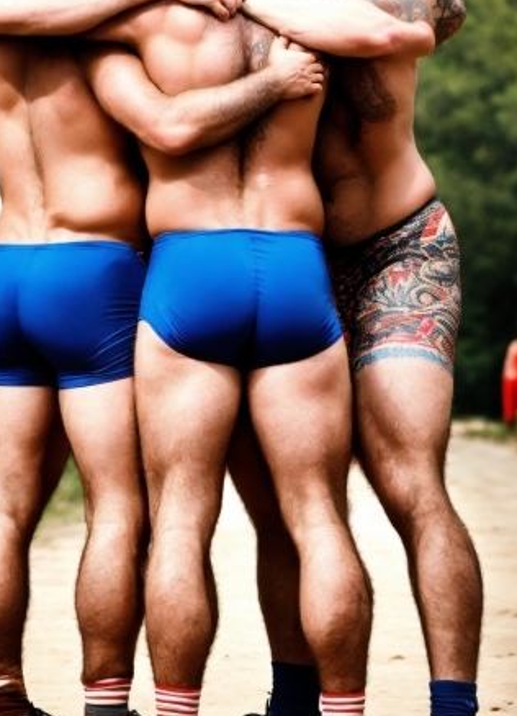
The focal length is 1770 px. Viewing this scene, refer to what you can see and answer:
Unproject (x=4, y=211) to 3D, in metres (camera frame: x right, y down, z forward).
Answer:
(-0.71, -0.41, 4.93)

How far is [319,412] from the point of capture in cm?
451

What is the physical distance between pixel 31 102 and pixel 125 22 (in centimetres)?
41

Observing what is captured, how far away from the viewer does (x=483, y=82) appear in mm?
37784

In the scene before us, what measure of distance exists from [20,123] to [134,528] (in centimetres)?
115

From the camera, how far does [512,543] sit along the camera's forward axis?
36.3ft

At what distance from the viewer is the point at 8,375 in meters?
4.94

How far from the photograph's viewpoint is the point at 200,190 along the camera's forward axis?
4542mm

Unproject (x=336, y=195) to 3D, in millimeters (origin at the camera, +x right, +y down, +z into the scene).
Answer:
(212, -443, 4815)

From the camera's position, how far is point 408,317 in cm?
477

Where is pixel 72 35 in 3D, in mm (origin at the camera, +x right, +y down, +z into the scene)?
(-491, -854, 4641)

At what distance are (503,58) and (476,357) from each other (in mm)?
6563

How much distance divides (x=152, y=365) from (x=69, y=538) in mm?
7658

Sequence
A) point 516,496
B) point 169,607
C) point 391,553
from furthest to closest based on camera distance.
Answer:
point 516,496, point 391,553, point 169,607

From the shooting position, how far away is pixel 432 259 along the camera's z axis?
15.8ft

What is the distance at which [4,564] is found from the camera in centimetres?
489

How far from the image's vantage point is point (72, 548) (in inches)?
447

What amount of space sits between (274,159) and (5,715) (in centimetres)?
169

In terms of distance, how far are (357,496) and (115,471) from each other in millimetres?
10965

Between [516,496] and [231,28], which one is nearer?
[231,28]

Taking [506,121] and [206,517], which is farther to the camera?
[506,121]

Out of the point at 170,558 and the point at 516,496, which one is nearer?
the point at 170,558

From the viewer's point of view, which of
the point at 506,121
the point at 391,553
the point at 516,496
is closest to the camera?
the point at 391,553
